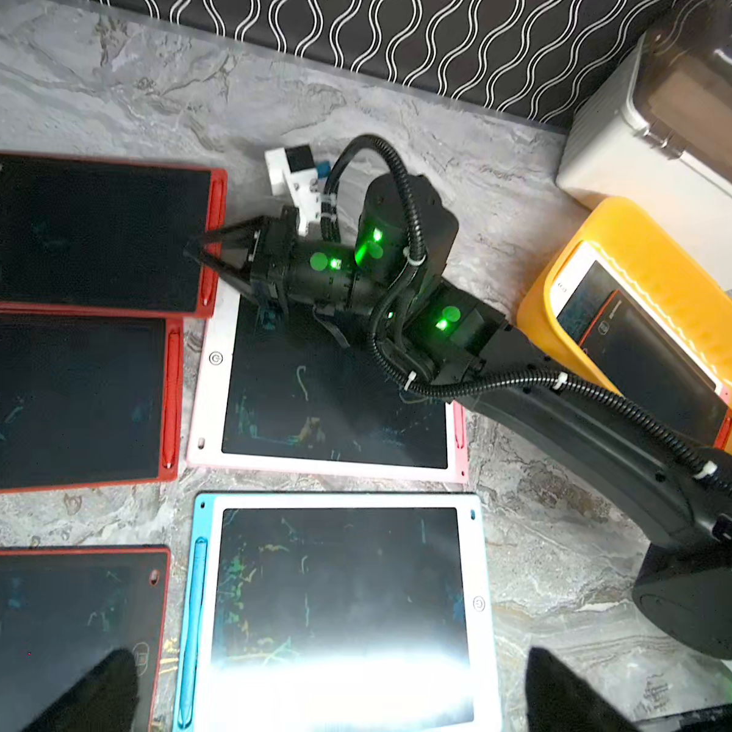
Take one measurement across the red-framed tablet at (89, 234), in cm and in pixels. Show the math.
Physical size ≈ 16.1 cm
Endpoints: (84, 313), (95, 157)
Apparent size = √((95 - 84)² + (313 - 157)²) = 156 px
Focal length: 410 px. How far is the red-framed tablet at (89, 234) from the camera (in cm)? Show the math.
Distance from the camera = focal length · physical size / apparent size = 410 · 16.1 / 156 = 42.3 cm
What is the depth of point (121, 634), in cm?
32.7
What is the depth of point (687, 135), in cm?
47.6
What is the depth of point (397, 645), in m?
0.38
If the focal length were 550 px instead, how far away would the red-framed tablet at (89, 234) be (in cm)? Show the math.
Distance from the camera = focal length · physical size / apparent size = 550 · 16.1 / 156 = 56.8 cm
